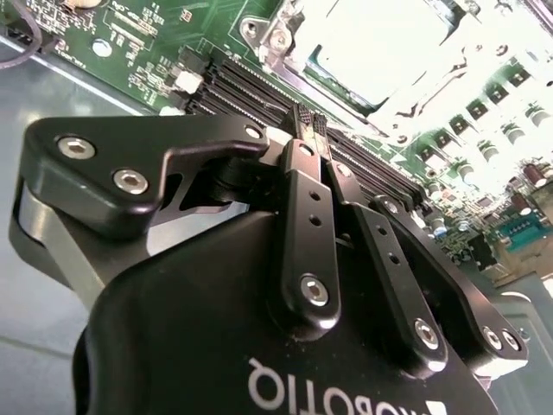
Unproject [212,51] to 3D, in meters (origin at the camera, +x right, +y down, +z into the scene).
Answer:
(-0.028, -0.070, 0.153)

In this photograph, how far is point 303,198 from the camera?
0.321 ft

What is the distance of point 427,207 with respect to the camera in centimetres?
19.4

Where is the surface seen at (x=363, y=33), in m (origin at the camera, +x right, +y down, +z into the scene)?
(0.036, -0.071, 0.139)

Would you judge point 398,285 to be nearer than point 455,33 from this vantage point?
Yes

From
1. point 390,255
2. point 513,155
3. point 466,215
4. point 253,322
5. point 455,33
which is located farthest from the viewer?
point 466,215

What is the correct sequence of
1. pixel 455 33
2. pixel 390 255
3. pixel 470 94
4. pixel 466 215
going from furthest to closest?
1. pixel 466 215
2. pixel 470 94
3. pixel 455 33
4. pixel 390 255

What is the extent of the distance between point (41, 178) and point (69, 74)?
0.117 meters

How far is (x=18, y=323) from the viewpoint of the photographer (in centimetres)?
9.3

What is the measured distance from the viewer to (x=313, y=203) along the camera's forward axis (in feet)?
0.323

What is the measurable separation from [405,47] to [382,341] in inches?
4.75

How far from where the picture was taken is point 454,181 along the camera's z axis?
0.198m

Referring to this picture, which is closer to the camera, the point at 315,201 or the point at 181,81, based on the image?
the point at 315,201

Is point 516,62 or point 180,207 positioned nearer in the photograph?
point 180,207

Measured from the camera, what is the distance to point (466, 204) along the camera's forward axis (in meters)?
0.211

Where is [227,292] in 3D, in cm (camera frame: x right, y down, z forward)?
(-0.9, 1.7, 6.9)

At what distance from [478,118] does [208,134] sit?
13.4 cm

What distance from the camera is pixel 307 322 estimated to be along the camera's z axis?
0.214ft

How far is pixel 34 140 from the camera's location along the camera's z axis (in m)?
0.070

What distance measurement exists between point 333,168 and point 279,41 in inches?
2.37

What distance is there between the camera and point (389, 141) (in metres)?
0.181

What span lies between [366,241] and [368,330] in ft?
0.089
